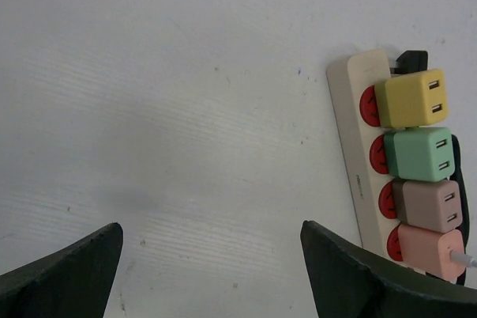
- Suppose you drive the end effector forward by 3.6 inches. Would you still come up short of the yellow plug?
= Yes.
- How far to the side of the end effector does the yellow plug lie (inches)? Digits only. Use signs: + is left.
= -5.9
